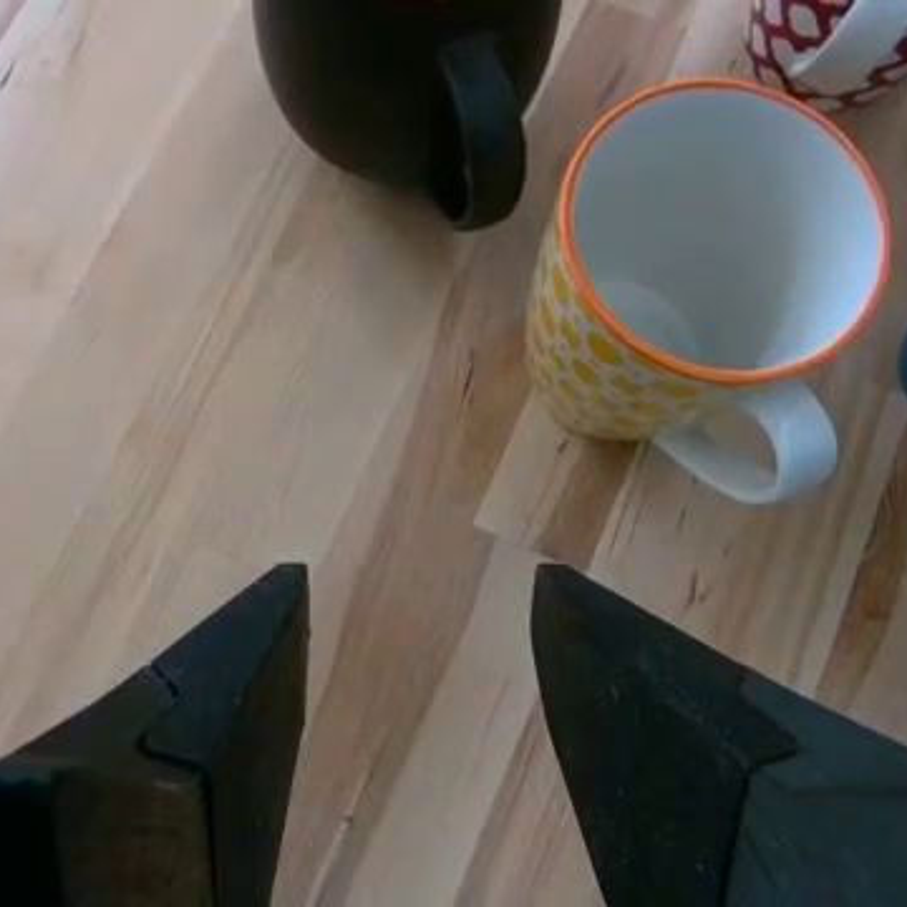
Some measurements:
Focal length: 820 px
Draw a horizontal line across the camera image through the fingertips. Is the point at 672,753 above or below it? Below
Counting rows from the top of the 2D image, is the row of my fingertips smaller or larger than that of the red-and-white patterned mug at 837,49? Larger
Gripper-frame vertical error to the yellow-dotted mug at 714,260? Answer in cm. Up 2.6 centimeters
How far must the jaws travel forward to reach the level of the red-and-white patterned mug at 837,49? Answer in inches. 7.1 inches
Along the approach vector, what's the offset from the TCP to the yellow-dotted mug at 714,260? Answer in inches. 7.1 inches
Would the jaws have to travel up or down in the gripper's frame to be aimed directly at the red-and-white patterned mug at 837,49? Up
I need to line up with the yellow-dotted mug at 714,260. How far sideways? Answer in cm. Right 10.8 centimeters
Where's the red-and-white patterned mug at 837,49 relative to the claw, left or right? Right
